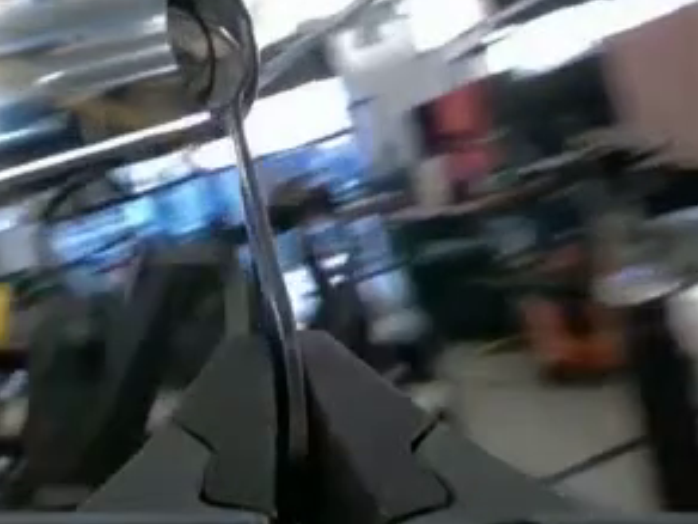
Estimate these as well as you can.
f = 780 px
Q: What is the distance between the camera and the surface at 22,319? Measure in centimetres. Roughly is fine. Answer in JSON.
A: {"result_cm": 26}
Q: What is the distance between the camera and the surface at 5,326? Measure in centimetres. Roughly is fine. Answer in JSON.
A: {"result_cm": 26}
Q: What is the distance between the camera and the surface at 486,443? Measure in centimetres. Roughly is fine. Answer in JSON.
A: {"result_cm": 369}
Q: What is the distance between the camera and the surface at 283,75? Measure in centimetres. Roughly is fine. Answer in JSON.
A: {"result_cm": 528}
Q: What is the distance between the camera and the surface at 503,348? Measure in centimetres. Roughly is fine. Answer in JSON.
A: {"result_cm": 505}
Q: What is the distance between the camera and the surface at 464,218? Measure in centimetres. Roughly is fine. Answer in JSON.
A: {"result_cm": 519}
